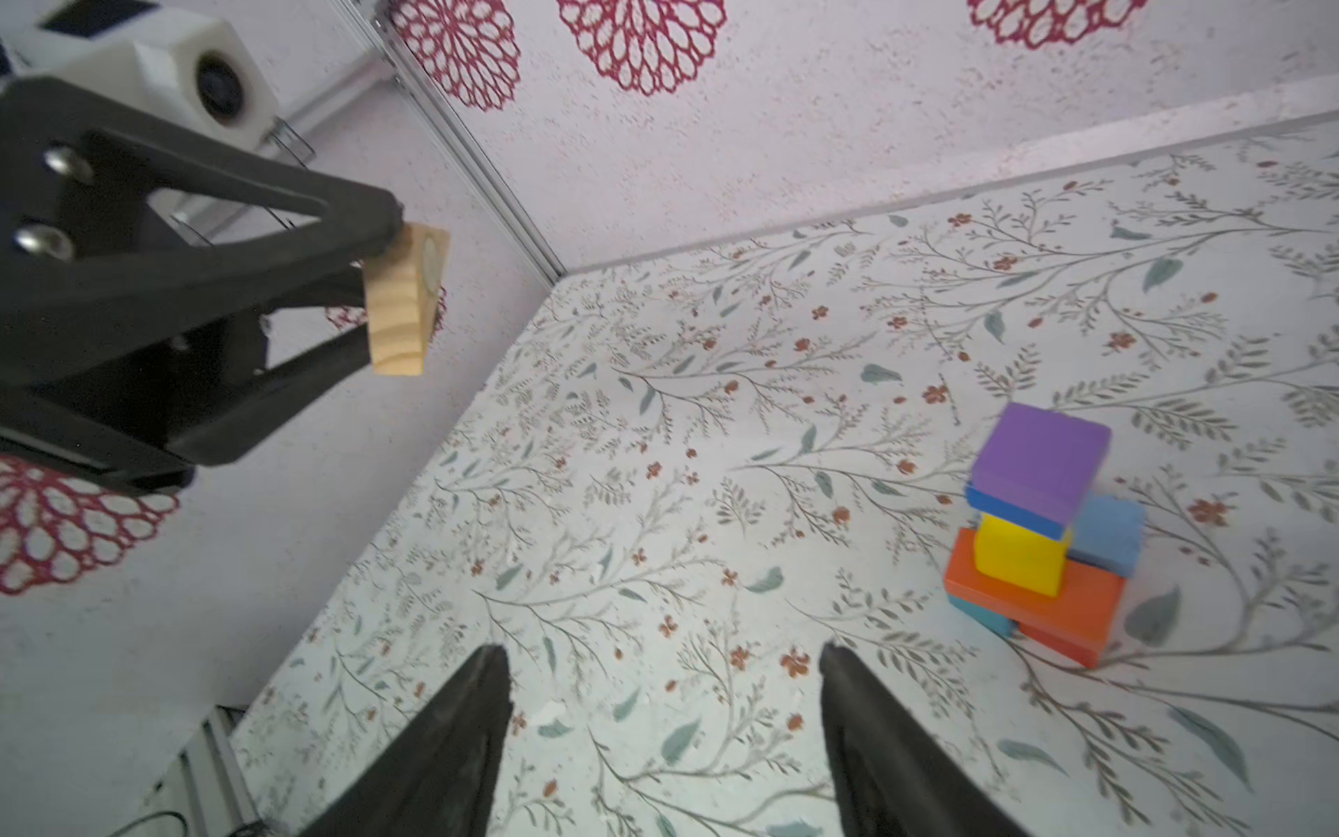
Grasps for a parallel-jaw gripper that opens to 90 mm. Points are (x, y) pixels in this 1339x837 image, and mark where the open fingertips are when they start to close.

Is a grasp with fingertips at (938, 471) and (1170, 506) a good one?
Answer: Yes

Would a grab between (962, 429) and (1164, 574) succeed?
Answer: Yes

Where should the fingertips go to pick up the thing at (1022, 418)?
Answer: [[960, 469], [1134, 529]]

